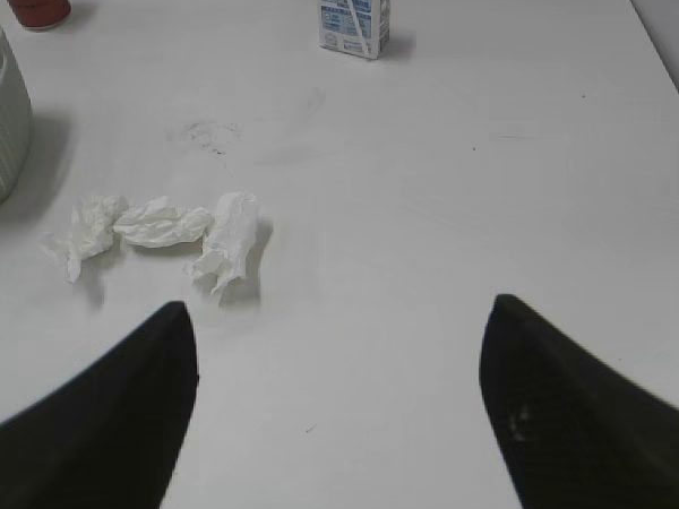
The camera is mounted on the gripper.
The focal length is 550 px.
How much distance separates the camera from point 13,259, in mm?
436 millimeters.
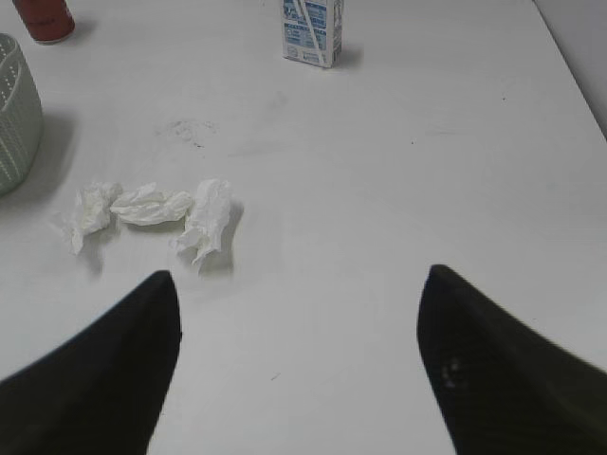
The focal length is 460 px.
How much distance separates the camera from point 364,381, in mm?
331 millimeters.
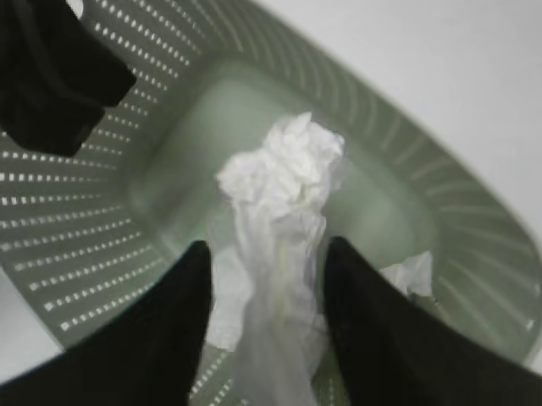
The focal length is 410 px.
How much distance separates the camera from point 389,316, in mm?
79 millimeters.
